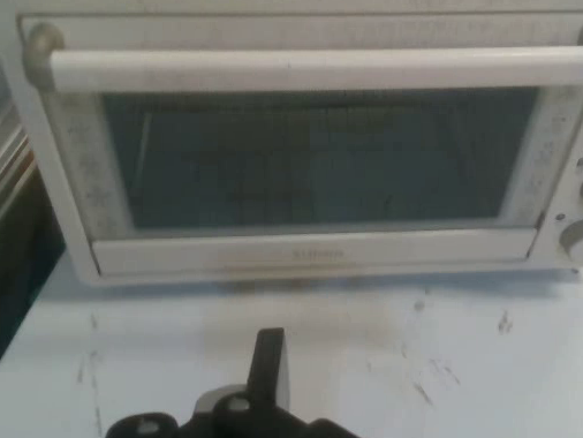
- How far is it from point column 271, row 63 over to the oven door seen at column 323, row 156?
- Looks like 11.8 centimetres.
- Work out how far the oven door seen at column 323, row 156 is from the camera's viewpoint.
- The depth is 52.6 centimetres.
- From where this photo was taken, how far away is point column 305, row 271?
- Around 60.3 centimetres.
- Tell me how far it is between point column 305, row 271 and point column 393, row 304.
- Roughly 8.5 centimetres.
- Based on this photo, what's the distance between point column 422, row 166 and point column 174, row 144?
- About 18.8 centimetres.
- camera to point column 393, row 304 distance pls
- Roughly 61.6 centimetres.
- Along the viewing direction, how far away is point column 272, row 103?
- 48.7 centimetres from the camera.
